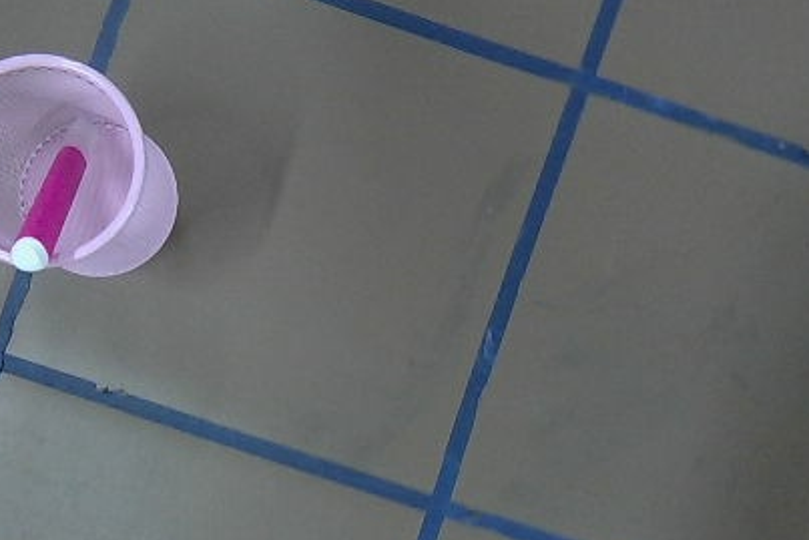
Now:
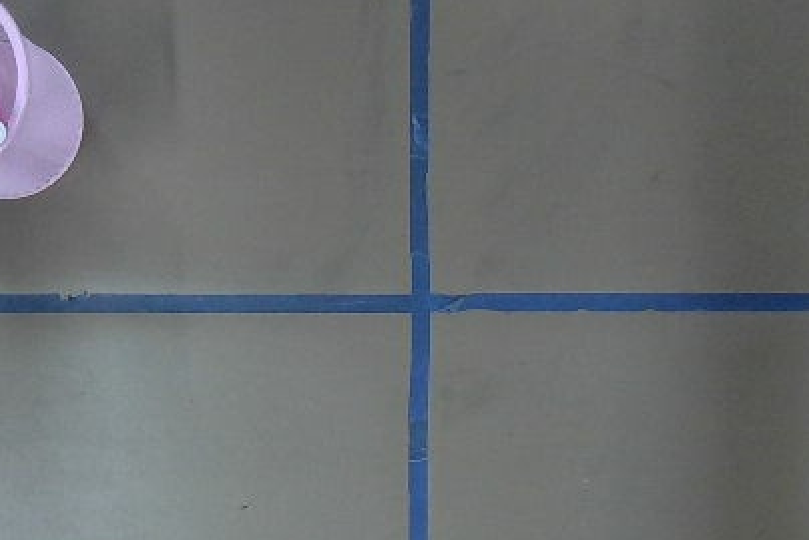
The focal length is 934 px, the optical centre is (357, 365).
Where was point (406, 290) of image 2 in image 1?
[429, 488]
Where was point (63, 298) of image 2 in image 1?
[98, 387]
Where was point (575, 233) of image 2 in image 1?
[606, 488]
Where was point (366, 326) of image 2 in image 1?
[378, 510]
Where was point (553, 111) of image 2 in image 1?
[622, 367]
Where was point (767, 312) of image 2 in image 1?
out of view
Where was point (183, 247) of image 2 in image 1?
[230, 378]
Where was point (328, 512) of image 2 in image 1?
out of view
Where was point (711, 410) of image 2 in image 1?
out of view
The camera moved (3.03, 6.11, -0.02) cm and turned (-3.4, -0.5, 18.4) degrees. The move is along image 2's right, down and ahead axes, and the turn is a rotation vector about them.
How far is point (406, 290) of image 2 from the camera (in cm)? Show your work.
Match in image 1: (429, 488)
Lens distortion: small
Without the rotation = (429, 488) rotated by (3.4, 0.5, -18.4) degrees = (463, 403)
Parallax in y = 403 - 290 = 113 px
Pixels from centre = 403 - 365 = 38 px
Depth = (focal length * move down - pixels from centre * move ahead) / parallax = (934 * 6.11 - 38 * (-0.02)) / 113 = (5706.74 - (-0.76)) / 113 = 5707.5 / 113 = 50.5 cm
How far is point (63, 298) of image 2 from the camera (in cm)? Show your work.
Match in image 1: (98, 387)
Lens distortion: small
Without the rotation = (98, 387) rotated by (3.4, 0.5, -18.4) degrees = (118, 412)
Parallax in y = 412 - 298 = 114 px
Pixels from centre = 412 - 365 = 47 px
Depth = (focal length * move down - pixels from centre * move ahead) / parallax = (934 * 6.11 - 47 * (-0.02)) / 114 = (5706.74 - (-0.94)) / 114 = 5707.68 / 114 = 50.1 cm
